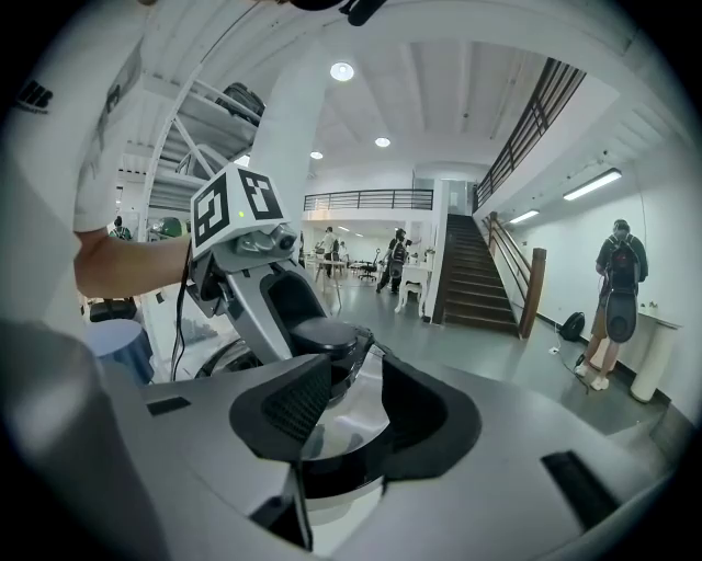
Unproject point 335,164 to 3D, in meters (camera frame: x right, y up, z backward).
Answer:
(-0.809, 4.929, -6.669)

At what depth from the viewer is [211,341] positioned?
70.8 cm

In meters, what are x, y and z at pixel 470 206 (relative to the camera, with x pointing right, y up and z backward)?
(4.357, 2.534, -5.206)

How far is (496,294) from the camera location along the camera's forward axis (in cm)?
232.2

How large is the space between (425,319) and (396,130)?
23.251 feet

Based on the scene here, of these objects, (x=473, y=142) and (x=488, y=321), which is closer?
(x=488, y=321)

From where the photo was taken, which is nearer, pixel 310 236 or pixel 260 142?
pixel 260 142

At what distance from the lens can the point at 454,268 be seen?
3.03m

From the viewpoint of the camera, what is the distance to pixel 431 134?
195.27 inches

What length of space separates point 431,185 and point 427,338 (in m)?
6.19

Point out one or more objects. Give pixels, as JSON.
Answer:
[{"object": "knob", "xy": [324, 334]}]

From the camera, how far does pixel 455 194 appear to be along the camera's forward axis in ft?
17.83

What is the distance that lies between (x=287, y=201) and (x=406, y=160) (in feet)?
22.60

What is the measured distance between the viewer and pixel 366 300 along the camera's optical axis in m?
3.12

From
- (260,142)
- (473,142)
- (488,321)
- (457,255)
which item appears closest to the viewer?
(260,142)

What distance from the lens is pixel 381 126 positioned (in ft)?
16.51

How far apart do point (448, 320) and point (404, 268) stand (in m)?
1.03

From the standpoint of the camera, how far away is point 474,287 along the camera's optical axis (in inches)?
100.24
